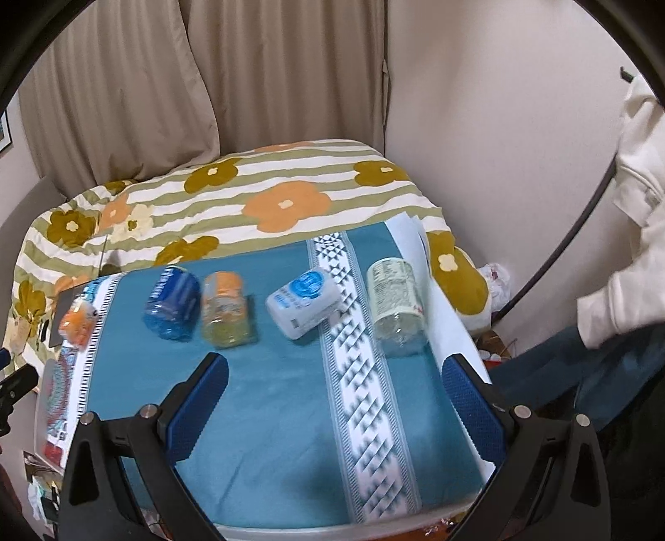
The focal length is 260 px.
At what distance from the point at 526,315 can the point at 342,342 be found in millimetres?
657

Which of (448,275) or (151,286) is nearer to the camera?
(151,286)

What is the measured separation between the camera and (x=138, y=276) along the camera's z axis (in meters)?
0.381

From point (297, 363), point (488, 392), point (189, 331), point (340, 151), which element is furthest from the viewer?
point (340, 151)

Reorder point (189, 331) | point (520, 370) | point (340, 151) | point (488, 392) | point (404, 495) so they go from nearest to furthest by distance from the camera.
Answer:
point (488, 392) → point (404, 495) → point (189, 331) → point (520, 370) → point (340, 151)

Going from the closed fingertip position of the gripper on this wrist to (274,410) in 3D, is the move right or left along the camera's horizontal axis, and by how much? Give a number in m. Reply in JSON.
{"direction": "left", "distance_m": 0.066}

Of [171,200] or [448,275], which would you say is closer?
[448,275]

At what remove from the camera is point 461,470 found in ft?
0.637

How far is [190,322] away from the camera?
31.9 cm

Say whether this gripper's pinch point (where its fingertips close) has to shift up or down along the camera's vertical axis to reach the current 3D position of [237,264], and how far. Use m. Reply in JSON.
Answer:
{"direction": "up", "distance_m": 0.067}

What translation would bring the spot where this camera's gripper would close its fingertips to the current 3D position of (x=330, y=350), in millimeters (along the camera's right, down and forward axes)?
(-4, 43, 169)

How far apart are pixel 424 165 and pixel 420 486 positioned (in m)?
1.114

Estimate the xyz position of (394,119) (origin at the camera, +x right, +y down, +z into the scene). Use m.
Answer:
(0.314, -0.844, 1.088)

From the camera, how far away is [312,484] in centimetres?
19.9

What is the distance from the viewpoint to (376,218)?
70.1cm

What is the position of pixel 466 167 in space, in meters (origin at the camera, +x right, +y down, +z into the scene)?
(0.461, -0.400, 0.730)

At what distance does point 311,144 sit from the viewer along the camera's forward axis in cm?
112.9

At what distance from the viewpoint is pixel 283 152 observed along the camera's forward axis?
1.025 metres

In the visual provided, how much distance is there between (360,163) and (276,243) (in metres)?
0.557

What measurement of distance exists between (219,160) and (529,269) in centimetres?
133.2

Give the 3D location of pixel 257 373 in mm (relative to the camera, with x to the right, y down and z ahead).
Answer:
(-90, 106, 279)

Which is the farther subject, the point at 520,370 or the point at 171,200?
the point at 171,200

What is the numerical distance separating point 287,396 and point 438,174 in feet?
3.214

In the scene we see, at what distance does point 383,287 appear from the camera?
0.943ft

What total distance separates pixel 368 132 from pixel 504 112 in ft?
3.057

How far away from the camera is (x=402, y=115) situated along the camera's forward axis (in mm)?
1009

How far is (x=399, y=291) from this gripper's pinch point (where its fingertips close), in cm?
16.7
